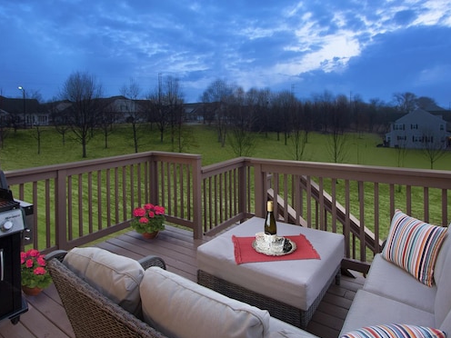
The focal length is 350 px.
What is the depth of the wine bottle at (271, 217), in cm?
249.8
